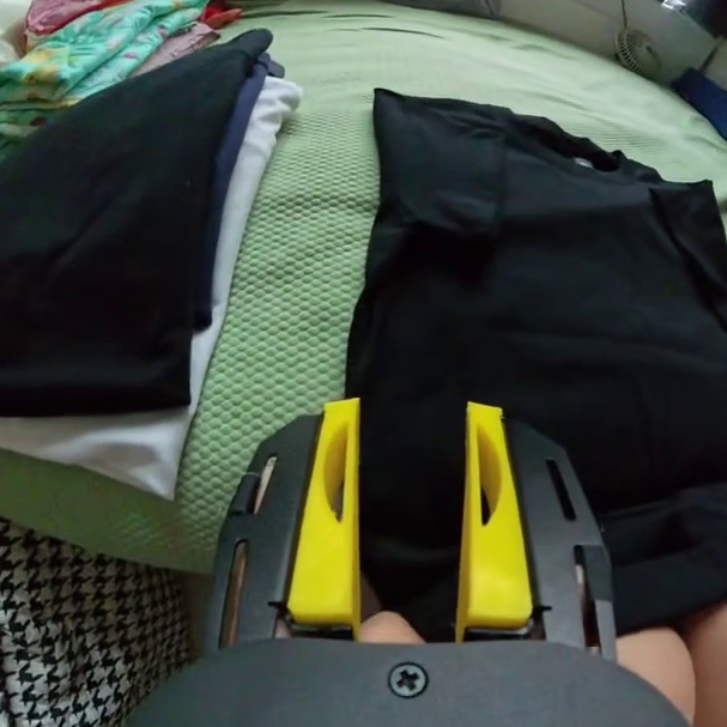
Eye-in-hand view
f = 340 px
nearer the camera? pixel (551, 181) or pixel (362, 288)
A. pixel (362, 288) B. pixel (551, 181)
A
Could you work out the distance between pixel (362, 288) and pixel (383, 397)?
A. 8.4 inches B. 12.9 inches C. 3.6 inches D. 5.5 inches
C
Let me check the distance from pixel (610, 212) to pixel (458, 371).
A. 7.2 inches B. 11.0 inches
B
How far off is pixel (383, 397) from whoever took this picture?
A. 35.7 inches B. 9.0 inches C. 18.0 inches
B
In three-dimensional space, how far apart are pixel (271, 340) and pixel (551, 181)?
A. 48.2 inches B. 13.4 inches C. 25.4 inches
B
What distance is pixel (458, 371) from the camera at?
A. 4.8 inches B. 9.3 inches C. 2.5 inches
B
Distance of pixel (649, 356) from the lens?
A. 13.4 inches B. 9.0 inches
B
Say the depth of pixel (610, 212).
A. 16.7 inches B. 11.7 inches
B
